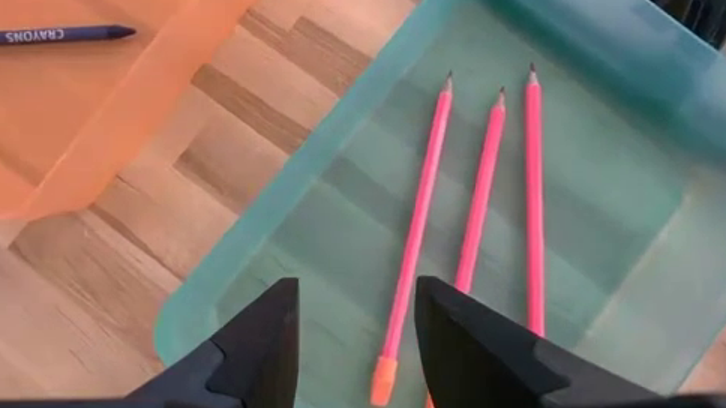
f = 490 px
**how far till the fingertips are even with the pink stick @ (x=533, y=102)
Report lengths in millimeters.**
I'd say 182 millimeters.

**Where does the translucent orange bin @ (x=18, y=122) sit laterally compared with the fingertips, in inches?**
Just about 7.1 inches left.

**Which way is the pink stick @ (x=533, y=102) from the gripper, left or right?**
Easy: right.

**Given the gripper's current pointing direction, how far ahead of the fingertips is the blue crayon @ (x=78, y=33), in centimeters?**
It's 19.3 centimeters.

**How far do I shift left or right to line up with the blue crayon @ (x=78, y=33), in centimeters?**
14.5 centimeters left, more or less.

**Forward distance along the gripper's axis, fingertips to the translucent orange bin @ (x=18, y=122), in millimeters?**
176 millimeters.

